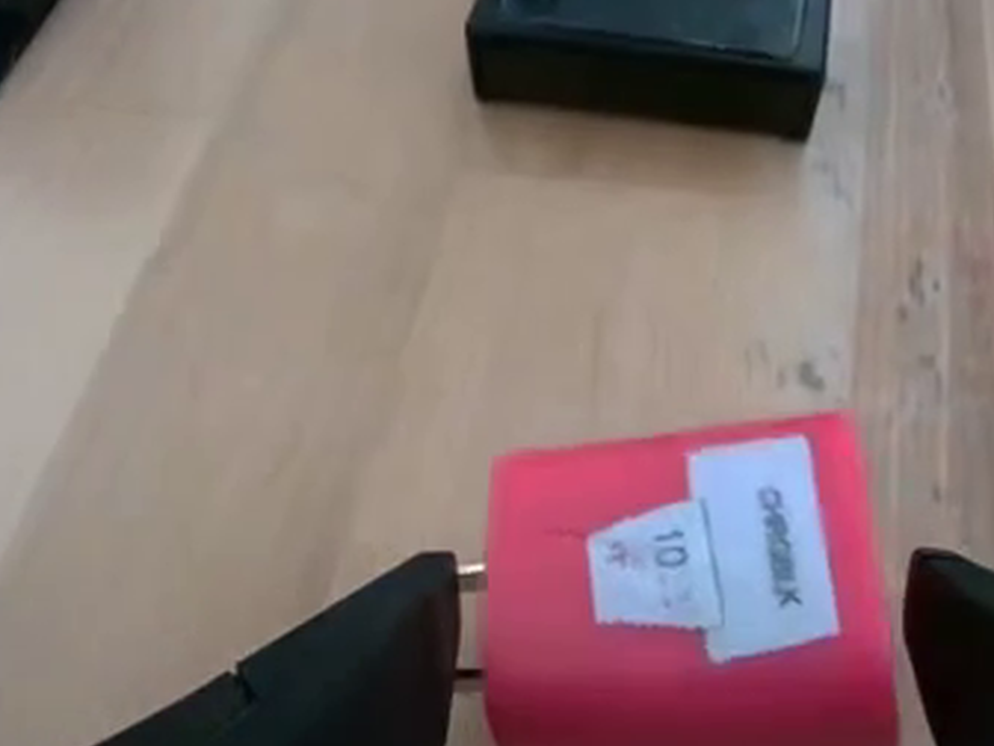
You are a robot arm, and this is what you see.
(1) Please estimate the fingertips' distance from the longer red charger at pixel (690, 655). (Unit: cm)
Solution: 1.8 centimetres
